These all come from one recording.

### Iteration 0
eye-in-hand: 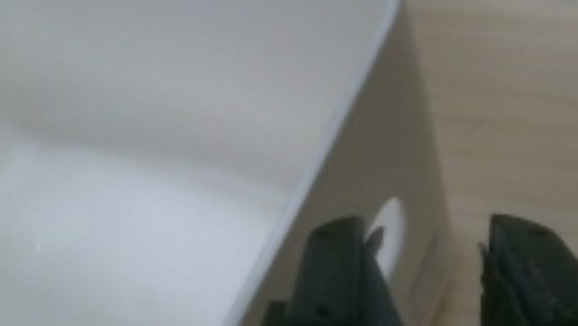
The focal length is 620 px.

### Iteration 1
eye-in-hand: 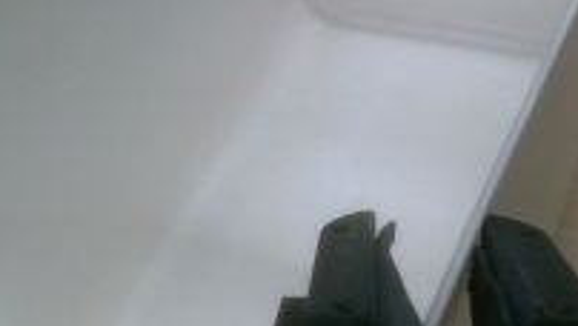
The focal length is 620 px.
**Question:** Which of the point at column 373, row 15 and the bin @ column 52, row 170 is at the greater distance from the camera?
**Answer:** The point at column 373, row 15

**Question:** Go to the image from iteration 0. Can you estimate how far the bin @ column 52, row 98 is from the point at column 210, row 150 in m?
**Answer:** 0.082 m

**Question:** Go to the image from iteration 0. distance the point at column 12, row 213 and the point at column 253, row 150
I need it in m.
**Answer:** 0.128 m

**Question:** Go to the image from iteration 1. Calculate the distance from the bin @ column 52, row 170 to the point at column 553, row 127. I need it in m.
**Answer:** 0.185 m

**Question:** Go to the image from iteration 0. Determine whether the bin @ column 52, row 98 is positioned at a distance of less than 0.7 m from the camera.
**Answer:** Yep

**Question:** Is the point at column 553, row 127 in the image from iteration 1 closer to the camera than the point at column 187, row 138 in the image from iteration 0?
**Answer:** Yep

